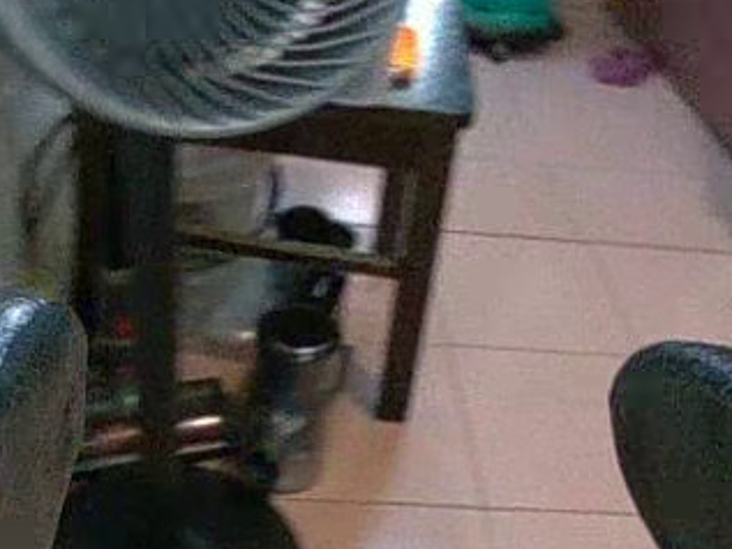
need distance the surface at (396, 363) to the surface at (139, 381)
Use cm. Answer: 38.1 cm.
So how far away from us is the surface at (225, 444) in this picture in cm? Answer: 98.9 cm.
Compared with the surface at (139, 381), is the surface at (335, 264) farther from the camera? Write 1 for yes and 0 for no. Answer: 1
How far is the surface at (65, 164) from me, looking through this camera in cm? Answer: 97.7 cm.
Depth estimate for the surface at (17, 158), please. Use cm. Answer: 96.3 cm.
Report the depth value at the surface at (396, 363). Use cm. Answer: 107.3 cm.
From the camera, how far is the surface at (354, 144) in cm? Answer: 89.6 cm.
